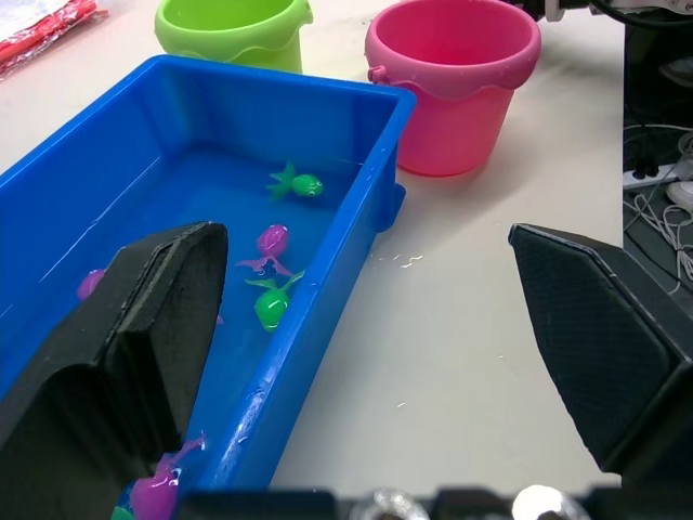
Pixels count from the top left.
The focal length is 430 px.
Does the surface at (245, 138) lie farther from the camera than the surface at (610, 468)? (Y/N)
Y.
Does the surface at (577, 361) lie farther from the camera than the surface at (224, 55)? (Y/N)
N.
Would the surface at (283, 46) be more than 50 cm from the camera in this shot? (Y/N)
N.
camera to the surface at (260, 75) distance pls
About 27.8 cm.
distance camera the surface at (492, 109)
About 27.5 cm.
